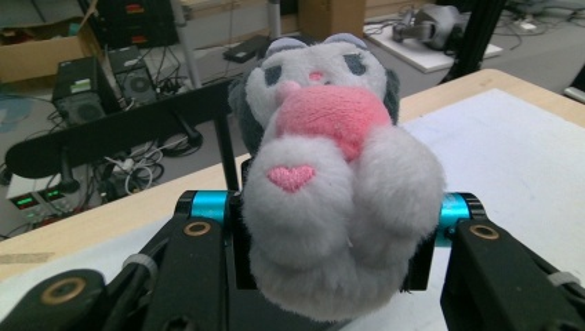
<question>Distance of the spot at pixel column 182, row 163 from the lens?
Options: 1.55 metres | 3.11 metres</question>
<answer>1.55 metres</answer>
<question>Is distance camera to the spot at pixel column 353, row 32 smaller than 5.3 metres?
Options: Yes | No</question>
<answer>Yes</answer>
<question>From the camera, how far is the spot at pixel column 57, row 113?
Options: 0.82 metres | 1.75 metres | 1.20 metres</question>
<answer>1.75 metres</answer>
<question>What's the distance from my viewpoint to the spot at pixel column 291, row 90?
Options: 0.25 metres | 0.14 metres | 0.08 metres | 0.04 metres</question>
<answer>0.08 metres</answer>
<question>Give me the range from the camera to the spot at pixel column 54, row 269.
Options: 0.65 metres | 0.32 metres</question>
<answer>0.32 metres</answer>
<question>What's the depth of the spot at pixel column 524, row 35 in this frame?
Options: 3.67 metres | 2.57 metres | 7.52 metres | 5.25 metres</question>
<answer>2.57 metres</answer>
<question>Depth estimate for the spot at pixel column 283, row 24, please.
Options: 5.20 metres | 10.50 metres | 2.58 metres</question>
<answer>2.58 metres</answer>
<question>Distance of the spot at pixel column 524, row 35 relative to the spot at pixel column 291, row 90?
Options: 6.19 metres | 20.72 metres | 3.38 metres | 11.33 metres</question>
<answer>3.38 metres</answer>
